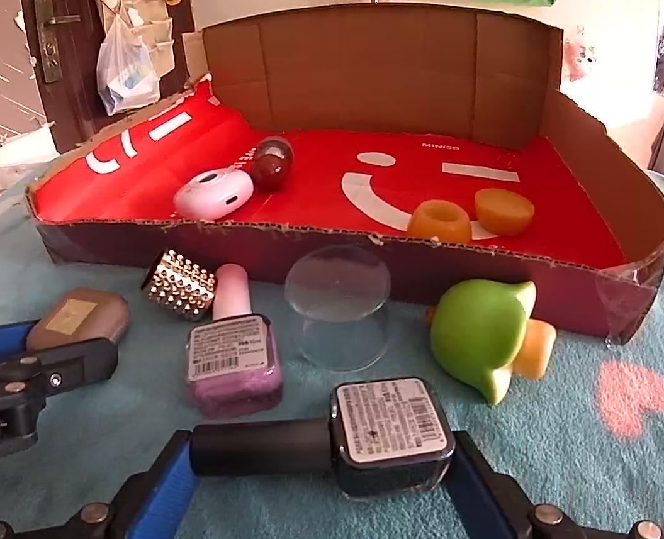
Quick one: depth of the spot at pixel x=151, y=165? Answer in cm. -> That's 29.9 cm.
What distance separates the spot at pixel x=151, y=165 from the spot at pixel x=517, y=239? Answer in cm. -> Roughly 28.5 cm.
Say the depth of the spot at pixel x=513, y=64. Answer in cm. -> I'd estimate 29.7 cm.
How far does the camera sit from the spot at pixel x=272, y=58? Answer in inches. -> Maybe 14.3 in.
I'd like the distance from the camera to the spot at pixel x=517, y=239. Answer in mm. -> The camera is 212 mm from the spot at pixel x=517, y=239.
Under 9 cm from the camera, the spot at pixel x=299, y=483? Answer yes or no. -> No.
